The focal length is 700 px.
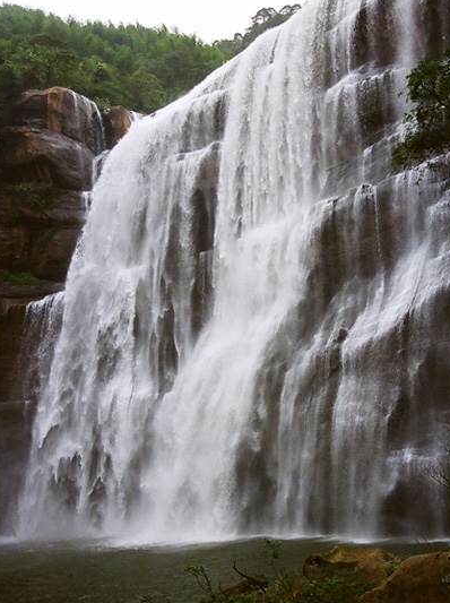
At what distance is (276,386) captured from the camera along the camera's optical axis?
14138mm

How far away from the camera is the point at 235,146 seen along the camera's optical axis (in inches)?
779

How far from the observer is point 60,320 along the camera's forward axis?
858 inches

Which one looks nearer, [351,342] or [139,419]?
[351,342]

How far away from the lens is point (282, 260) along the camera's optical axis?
16331 millimetres

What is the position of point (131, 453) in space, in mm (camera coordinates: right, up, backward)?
(-2289, -3719, -17301)

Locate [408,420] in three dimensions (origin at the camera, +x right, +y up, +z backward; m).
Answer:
(3.05, -1.97, -11.55)

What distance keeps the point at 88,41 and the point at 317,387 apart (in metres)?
35.1

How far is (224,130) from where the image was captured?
20.8m

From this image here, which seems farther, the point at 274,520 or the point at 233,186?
the point at 233,186

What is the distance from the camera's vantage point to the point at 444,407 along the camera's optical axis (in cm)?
1118

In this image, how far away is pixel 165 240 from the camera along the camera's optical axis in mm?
20809

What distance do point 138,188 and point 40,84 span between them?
8.56m

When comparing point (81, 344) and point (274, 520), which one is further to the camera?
point (81, 344)

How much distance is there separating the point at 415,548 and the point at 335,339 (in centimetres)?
478

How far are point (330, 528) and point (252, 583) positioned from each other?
19.5 ft

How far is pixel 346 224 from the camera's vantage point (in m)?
14.9

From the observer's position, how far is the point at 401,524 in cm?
1099

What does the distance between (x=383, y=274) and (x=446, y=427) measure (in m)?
3.81

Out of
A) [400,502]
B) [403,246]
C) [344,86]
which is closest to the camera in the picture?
[400,502]

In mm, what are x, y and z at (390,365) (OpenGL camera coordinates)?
(2862, -1111, -12018)

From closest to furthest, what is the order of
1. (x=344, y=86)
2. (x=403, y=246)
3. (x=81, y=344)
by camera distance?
1. (x=403, y=246)
2. (x=344, y=86)
3. (x=81, y=344)

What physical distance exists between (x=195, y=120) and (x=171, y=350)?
770 cm
